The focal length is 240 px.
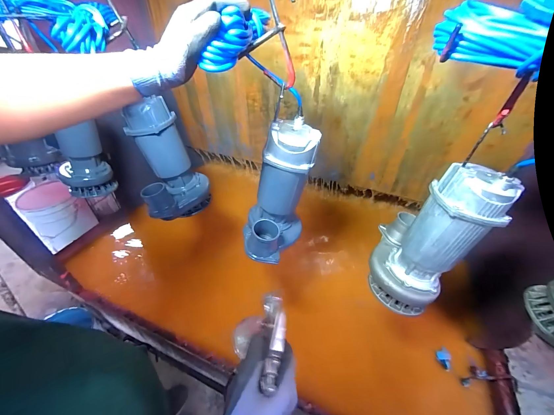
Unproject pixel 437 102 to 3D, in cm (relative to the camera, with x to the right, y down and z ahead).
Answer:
(68.5, -44.9, 103.7)

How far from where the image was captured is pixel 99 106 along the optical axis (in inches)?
13.70

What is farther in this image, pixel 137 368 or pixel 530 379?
pixel 530 379

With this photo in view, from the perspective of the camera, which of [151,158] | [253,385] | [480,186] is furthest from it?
[151,158]

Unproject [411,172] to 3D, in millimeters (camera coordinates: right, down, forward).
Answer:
(713, -185, 1294)

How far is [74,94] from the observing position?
1.083 ft

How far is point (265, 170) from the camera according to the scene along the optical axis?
1.990 feet

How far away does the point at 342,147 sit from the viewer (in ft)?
4.29

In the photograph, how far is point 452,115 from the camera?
41.34 inches

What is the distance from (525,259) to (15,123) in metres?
1.48

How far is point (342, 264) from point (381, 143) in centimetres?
66.5

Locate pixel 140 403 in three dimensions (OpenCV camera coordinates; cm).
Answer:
(-15.9, 22.9, 28.3)

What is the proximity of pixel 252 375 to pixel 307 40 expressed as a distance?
1244 millimetres

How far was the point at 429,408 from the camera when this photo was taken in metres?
0.85

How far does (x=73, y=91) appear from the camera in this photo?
32.9cm

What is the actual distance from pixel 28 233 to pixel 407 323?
5.086 feet

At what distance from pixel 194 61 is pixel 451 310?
1.31 meters

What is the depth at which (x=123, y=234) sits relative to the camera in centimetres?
149.6

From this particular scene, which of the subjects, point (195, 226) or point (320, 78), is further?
point (195, 226)

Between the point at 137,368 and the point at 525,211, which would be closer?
the point at 137,368

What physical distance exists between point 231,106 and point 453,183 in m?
1.24

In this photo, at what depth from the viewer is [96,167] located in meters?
0.91

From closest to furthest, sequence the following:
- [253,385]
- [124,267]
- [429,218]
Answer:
1. [253,385]
2. [429,218]
3. [124,267]
